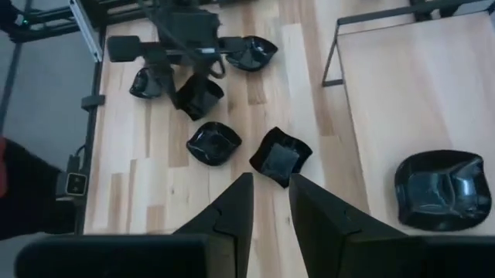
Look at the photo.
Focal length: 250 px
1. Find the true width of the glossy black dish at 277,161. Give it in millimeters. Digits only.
85
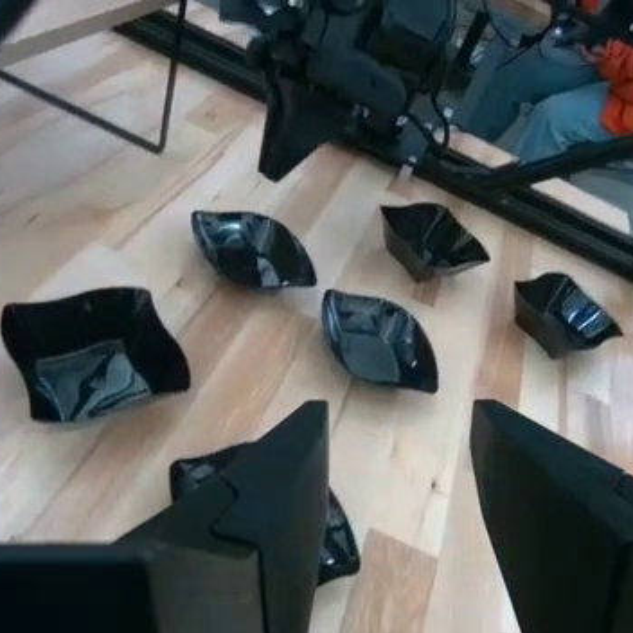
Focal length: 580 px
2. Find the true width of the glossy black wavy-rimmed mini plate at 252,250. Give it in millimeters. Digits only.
84
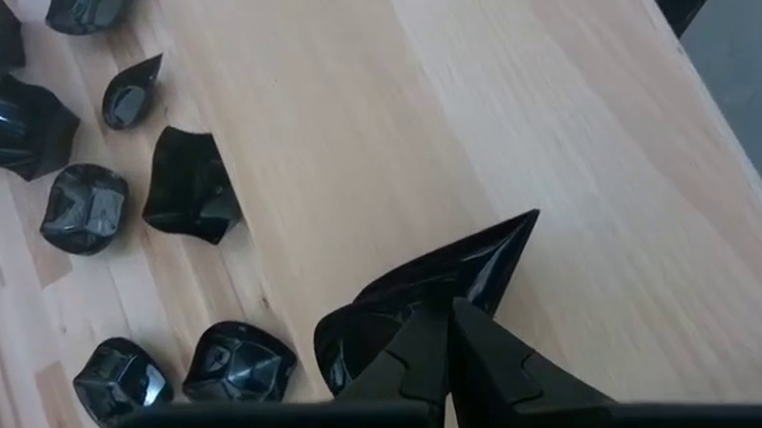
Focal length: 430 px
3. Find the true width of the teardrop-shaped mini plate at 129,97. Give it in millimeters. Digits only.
45
